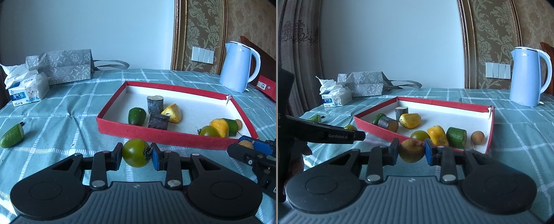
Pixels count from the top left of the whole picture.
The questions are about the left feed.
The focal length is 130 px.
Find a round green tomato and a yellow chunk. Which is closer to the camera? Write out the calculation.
Round green tomato: pixel (135, 152), depth ≈ 12.7 cm
Yellow chunk: pixel (172, 113), depth ≈ 24.0 cm
Depths: 12.7 < 24.0
Closer: round green tomato
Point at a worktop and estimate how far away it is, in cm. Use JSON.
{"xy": [51, 110], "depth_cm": 28.1}
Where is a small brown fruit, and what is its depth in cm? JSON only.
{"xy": [239, 124], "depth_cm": 22.1}
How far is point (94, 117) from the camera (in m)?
0.266
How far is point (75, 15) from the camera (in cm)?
50.2
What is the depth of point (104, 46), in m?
0.635
